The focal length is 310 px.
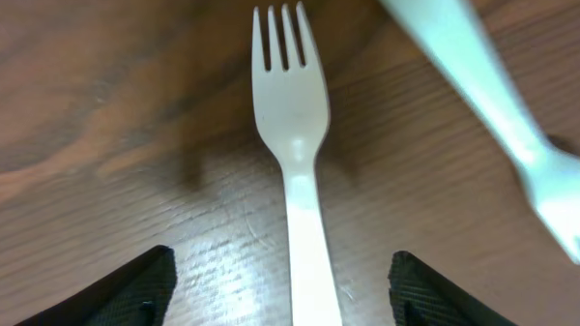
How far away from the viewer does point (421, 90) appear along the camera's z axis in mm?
122

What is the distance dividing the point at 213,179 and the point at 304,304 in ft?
0.217

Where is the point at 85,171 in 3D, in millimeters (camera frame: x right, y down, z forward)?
(-81, 3, 122)

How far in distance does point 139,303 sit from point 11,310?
4.17 inches

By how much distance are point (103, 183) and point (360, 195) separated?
0.338 feet

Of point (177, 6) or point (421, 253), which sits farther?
point (421, 253)

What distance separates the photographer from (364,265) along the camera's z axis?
134 millimetres

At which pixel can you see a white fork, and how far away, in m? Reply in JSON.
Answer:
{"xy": [293, 131], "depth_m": 0.116}

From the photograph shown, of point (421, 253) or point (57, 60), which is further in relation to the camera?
point (421, 253)

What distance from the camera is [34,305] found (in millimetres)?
131

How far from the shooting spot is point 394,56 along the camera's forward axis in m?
0.119

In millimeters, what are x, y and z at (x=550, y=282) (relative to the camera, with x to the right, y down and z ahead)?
(113, 52, 140)

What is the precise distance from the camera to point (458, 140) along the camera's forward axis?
0.413 ft

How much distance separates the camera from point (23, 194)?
122 mm

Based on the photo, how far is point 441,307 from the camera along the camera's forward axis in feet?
0.228

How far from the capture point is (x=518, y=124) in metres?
0.123

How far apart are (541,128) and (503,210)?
36 mm
